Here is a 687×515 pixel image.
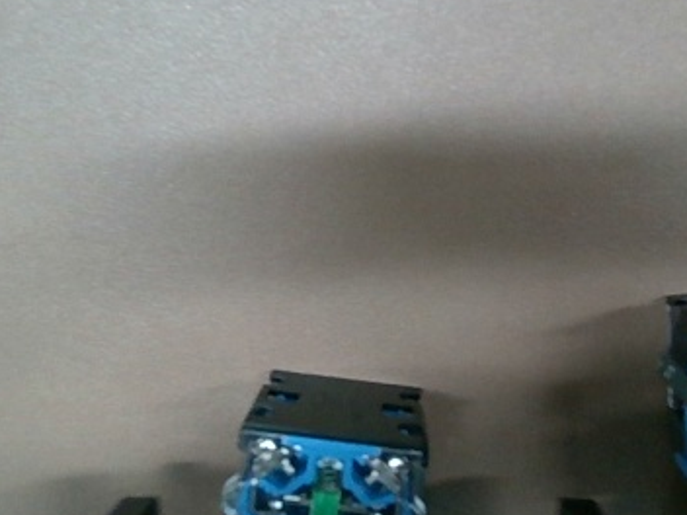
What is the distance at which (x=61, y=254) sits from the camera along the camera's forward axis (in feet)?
0.53

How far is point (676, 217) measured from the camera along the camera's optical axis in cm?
14.8

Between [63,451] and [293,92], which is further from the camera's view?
[63,451]

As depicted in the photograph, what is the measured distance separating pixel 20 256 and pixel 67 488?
0.05m

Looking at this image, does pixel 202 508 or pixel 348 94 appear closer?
pixel 348 94

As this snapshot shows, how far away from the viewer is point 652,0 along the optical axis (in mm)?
139

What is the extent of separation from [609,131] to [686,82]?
0.057 feet

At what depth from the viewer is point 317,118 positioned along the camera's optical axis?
0.15 m

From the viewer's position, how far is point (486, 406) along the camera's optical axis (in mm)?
160

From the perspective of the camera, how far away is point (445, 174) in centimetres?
15.0

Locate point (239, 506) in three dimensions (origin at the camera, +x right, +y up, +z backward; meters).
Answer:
(-0.019, -0.046, -0.142)

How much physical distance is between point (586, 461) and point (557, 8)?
0.10 m

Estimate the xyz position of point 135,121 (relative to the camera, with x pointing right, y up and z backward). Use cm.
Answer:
(-4.1, 2.7, -15.3)

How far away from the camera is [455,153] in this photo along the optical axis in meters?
0.15

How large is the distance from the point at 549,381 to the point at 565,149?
4.9 centimetres

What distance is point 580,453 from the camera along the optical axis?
161mm

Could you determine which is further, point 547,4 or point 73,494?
point 73,494

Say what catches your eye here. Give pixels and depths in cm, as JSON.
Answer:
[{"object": "black-bodied button", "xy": [326, 510], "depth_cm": 13.9}]
